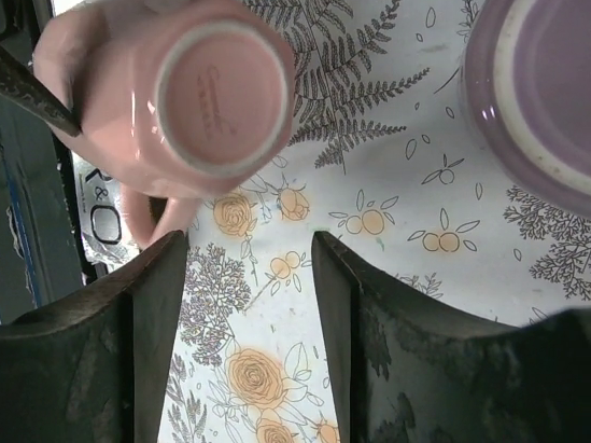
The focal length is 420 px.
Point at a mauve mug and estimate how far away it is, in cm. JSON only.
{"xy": [176, 79], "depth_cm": 12.0}
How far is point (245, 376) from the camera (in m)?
0.268
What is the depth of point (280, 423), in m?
0.262
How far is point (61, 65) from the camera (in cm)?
13.9
